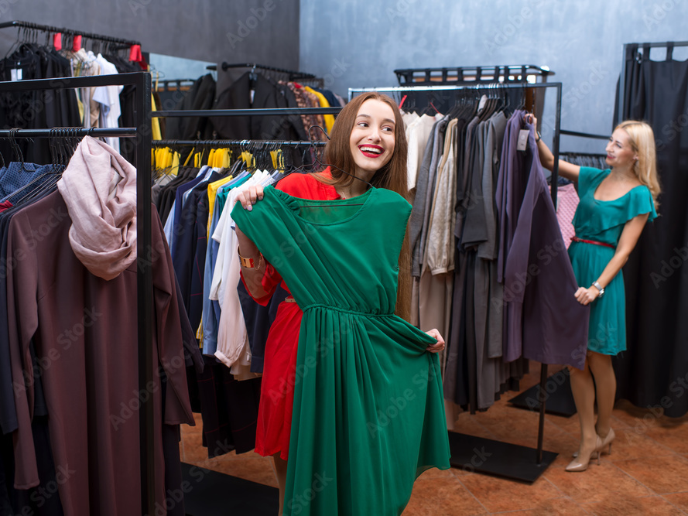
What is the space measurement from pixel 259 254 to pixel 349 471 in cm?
68

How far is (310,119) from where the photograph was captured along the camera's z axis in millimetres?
4956

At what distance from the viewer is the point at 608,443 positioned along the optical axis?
11.6 feet

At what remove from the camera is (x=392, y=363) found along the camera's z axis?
74.6 inches

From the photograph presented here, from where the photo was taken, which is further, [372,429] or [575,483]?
[575,483]

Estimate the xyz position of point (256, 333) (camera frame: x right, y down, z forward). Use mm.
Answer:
(-346, 300, 2554)

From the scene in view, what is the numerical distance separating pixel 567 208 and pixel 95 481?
3644 millimetres

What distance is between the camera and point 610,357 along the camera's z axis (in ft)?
11.7

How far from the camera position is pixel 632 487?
3.18 m

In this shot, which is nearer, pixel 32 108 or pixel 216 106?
pixel 32 108

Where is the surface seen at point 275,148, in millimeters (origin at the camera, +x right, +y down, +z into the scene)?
(-291, -470, 2761)

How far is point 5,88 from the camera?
1.77 meters

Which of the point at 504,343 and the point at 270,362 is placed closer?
the point at 270,362

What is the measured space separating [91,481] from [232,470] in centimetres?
142

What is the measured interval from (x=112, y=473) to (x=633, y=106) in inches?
139

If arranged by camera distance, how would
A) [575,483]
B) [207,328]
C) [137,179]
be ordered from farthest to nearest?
[575,483] > [207,328] > [137,179]

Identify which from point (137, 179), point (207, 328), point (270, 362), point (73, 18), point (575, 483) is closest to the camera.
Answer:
point (137, 179)

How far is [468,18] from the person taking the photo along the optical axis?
223 inches

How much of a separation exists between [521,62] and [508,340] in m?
3.18

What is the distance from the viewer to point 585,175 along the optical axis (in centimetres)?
363

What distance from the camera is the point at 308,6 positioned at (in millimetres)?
6461

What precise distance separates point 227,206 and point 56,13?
101 inches

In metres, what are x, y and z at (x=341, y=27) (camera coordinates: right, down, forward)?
(-0.02, -2.25, 6.30)
